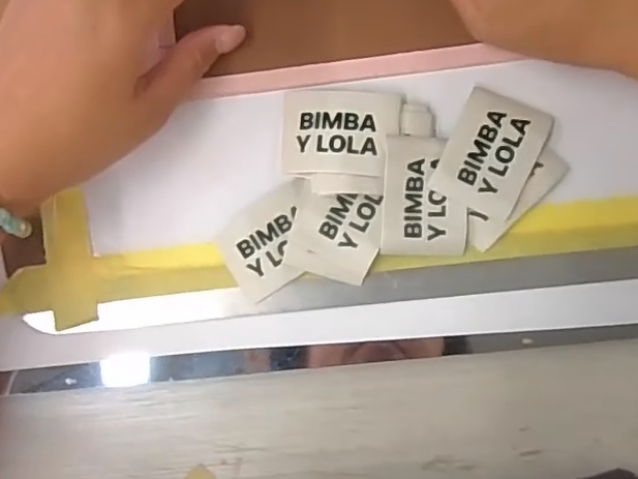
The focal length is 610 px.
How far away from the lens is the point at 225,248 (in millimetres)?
302

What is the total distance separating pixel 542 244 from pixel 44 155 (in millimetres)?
229

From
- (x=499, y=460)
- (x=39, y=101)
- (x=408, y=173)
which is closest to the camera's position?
(x=39, y=101)

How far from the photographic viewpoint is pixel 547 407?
318 mm

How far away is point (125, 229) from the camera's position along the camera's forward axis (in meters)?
0.310

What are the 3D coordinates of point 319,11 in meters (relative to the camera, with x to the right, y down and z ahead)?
(0.000, -0.112, 0.303)

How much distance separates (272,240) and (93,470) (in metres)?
0.166

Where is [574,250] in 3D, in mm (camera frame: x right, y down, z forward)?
(122, 6, 295)

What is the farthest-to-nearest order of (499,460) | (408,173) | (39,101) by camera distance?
(499,460), (408,173), (39,101)

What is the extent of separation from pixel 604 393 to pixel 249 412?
184 mm

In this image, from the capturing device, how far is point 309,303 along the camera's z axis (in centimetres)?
30.6

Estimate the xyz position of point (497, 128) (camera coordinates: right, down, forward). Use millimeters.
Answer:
(84, -52, 292)

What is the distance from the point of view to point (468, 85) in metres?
0.296

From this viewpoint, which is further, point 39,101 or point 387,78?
point 387,78

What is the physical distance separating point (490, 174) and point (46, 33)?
0.204 metres

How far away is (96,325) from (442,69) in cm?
21.7

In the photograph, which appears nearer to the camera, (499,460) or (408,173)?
(408,173)

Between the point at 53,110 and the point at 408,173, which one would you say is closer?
the point at 53,110

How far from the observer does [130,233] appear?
12.20 inches

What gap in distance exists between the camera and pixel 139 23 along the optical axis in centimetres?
25.1

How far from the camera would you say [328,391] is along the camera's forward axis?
0.325 meters

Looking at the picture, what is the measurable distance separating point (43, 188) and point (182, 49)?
0.088 m

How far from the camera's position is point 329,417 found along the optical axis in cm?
32.6
